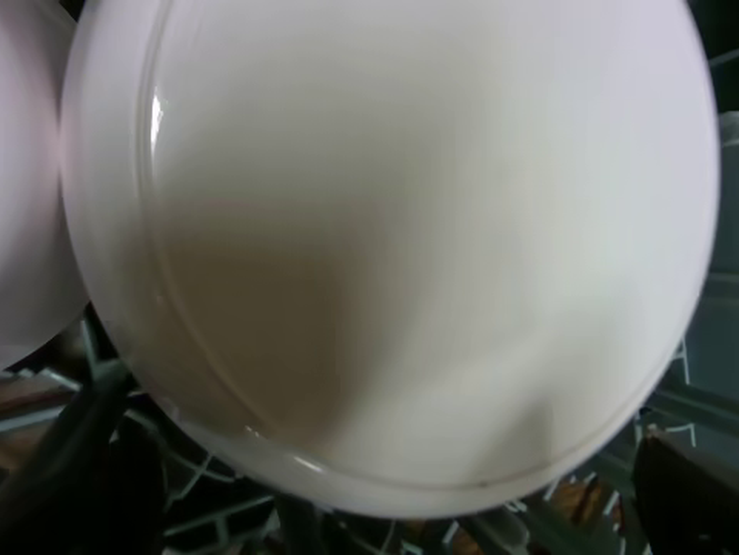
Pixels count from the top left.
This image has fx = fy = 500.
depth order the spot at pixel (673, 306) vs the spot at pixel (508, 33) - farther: the spot at pixel (673, 306)
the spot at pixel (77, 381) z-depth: 17.4 centimetres
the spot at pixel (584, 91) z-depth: 11.9 centimetres
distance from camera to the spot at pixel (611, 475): 24.0 centimetres
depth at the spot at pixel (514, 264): 11.7 centimetres
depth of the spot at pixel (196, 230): 9.8 centimetres
